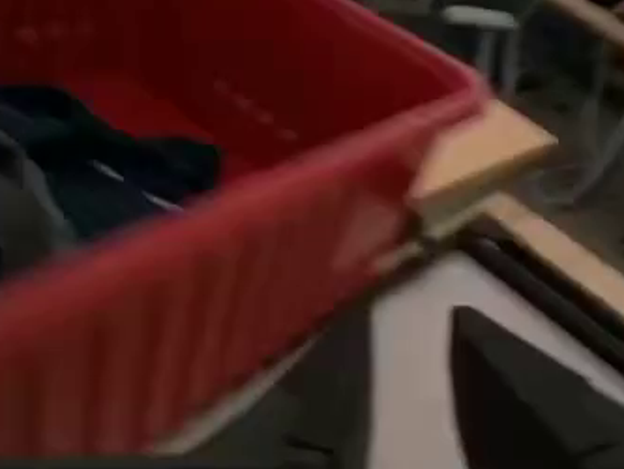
The distance between the lens and point [186, 201] is 0.501 meters.
The depth of point [188, 96] is 0.631 meters.
The range from the camera to point [411, 256] is 0.678 meters.
Point [503, 173] sits 0.886 meters from the camera.
Point [162, 160] sits 0.508 meters from the camera.
The distance between the lens and point [40, 316] is 0.206 meters.
The distance between the lens and point [617, 317] is 0.699 meters.
